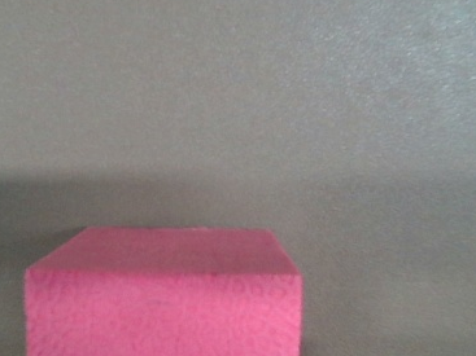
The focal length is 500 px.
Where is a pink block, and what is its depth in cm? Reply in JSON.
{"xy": [165, 332], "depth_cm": 10.6}
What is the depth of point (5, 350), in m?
0.18
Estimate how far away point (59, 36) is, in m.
0.17
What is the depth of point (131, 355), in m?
0.11
